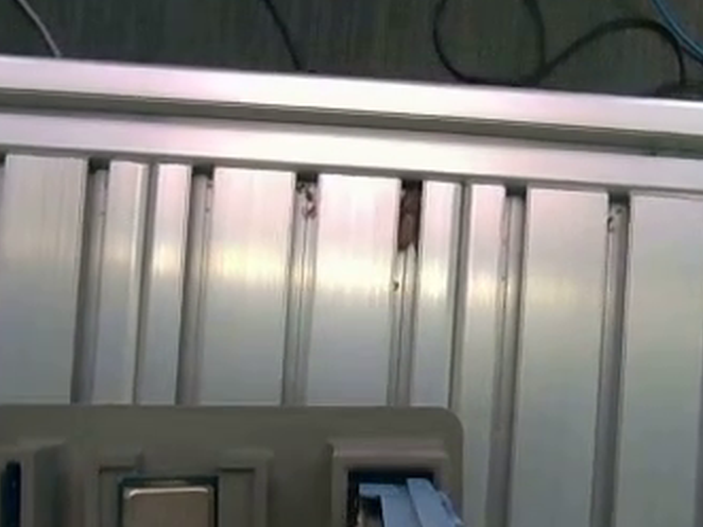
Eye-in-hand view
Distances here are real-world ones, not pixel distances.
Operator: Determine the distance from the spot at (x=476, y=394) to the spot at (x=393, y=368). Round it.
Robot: 0.03 metres
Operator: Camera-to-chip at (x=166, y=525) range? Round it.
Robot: 0.29 metres
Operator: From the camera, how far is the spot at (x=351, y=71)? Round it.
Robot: 1.21 metres
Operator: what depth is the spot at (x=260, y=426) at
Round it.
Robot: 0.30 metres
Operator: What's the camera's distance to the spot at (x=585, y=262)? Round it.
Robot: 0.32 metres
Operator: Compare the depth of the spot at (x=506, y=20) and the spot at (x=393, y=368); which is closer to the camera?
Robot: the spot at (x=393, y=368)
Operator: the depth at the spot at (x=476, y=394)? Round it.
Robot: 0.32 metres
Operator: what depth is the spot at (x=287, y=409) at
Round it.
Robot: 0.31 metres
